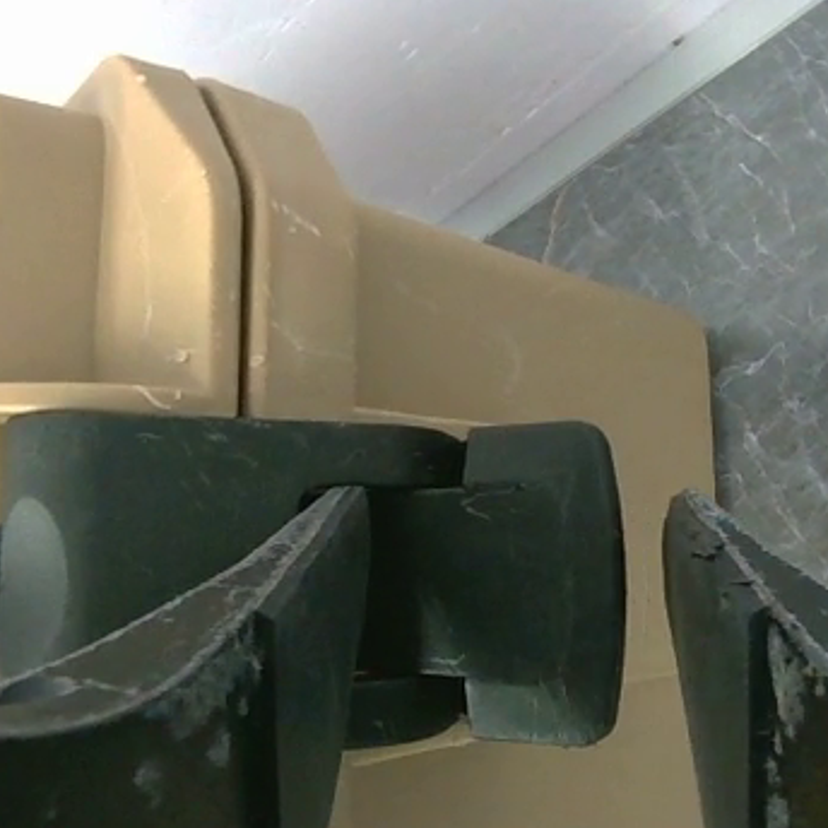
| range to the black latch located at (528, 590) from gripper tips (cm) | 1.3 |
